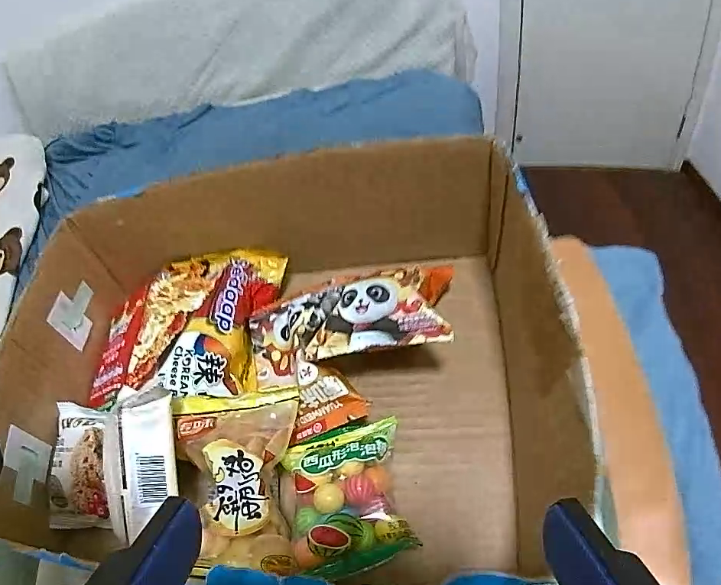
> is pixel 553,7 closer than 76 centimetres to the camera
no
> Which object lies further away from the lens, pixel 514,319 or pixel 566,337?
pixel 514,319
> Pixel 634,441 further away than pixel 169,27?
no
